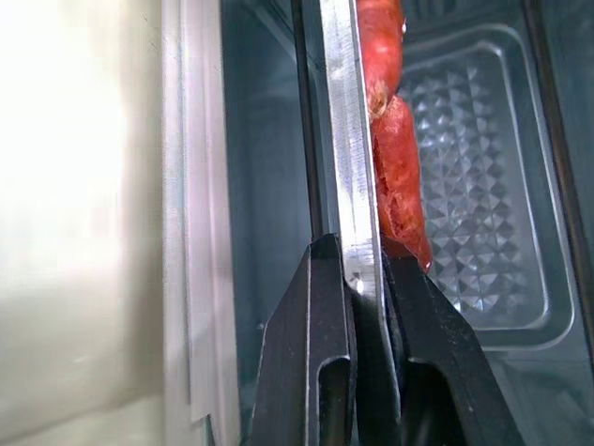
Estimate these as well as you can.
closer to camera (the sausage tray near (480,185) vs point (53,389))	point (53,389)
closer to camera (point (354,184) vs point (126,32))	point (354,184)
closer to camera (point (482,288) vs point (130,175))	point (130,175)
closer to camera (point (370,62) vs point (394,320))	point (394,320)
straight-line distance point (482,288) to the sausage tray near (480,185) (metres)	0.073
